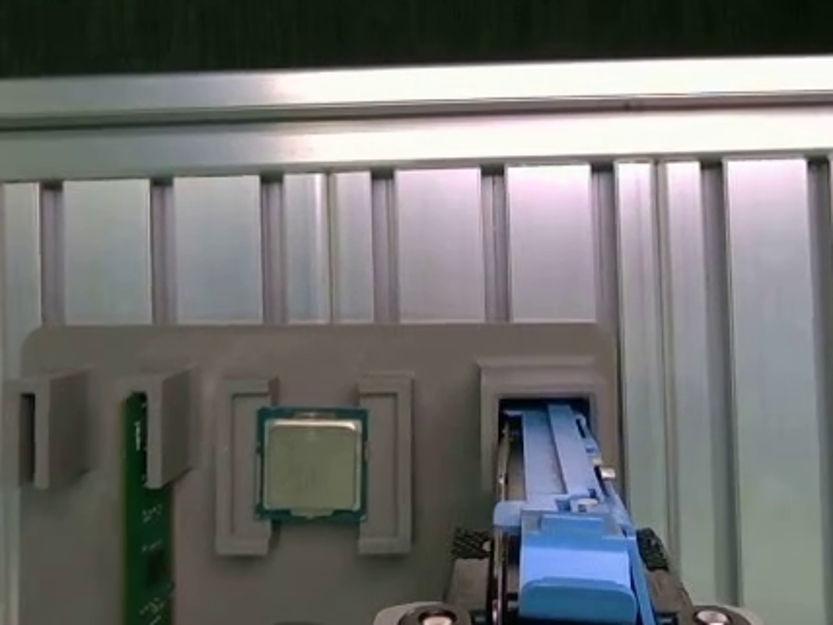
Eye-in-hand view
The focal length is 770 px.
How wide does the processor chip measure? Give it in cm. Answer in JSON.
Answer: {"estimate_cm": 3.5}
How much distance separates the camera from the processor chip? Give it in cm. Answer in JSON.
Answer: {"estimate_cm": 25.3}
